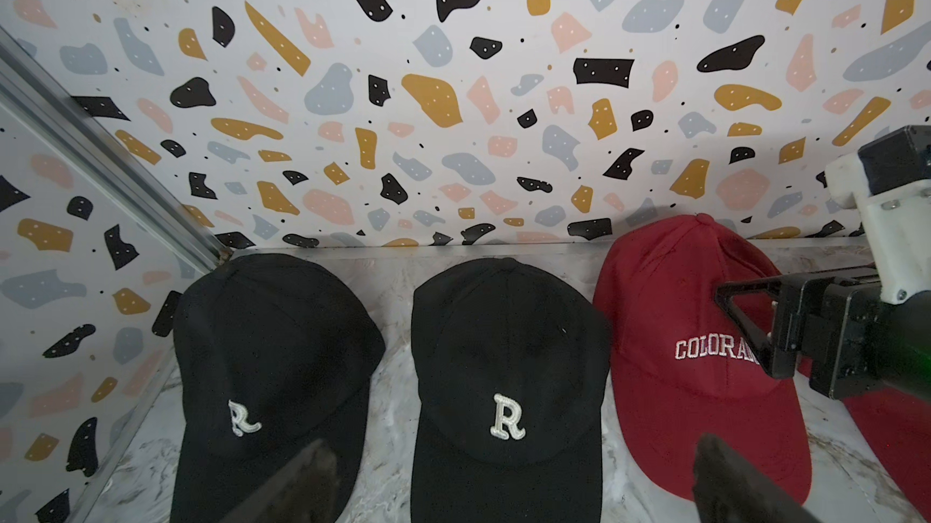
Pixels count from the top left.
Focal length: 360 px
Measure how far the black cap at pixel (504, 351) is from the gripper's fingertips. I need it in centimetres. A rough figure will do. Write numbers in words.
Nineteen centimetres

